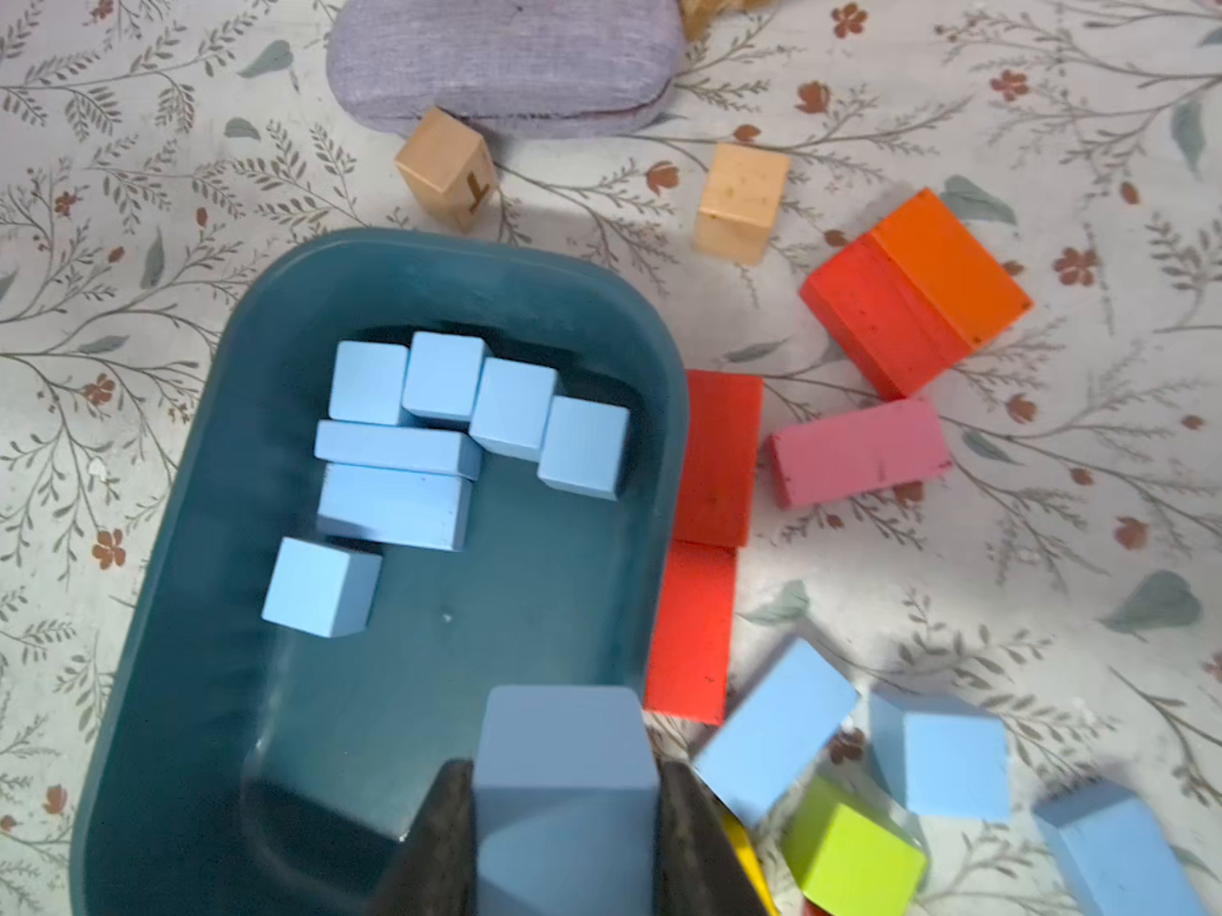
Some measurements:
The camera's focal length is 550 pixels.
Actual length of the blue block at (392, 508), please.
Answer: Around 6.4cm, longest side.
Measure the blue block at (392, 508) to the dark teal oblong plastic tray at (184, 596), straight line.
Answer: 7.6cm
